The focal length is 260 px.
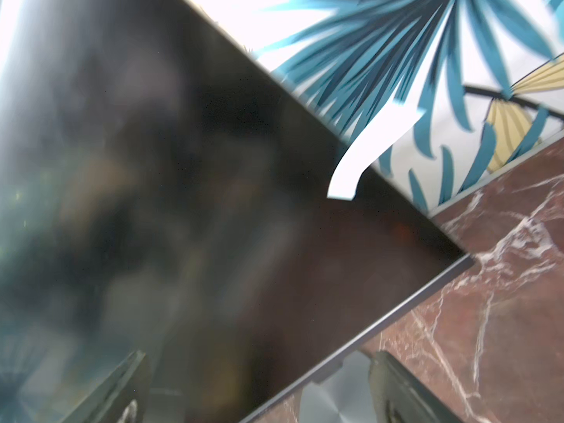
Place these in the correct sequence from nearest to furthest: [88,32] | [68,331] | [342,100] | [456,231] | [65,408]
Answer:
[88,32], [68,331], [65,408], [342,100], [456,231]

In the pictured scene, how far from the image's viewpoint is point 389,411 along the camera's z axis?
8.6cm

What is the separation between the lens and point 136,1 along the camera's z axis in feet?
0.40

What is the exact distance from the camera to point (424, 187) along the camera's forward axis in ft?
1.72

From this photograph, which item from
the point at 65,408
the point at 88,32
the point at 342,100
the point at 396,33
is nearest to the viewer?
the point at 88,32

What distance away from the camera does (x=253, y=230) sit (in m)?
0.20

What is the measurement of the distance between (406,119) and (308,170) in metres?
0.06

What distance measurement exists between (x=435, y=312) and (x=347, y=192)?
34.1 cm

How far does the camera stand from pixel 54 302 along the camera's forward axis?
0.20 meters

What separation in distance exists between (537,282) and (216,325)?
0.40 meters

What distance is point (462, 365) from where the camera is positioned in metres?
0.37

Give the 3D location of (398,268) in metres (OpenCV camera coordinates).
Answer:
(0.104, 0.048, 0.248)

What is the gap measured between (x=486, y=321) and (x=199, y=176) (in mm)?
417

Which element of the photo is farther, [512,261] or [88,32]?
[512,261]

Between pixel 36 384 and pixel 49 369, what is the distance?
0.114 ft

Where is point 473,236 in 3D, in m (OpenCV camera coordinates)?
(0.300, 0.038, 0.446)

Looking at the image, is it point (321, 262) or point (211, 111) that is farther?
point (321, 262)

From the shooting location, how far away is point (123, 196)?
16.9 centimetres

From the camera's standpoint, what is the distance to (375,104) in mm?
439

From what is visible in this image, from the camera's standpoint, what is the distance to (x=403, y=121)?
0.472ft

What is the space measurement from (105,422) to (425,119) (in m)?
0.51

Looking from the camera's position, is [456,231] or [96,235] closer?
[96,235]

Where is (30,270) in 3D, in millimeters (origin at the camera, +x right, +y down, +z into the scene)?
(-196, 43, 185)
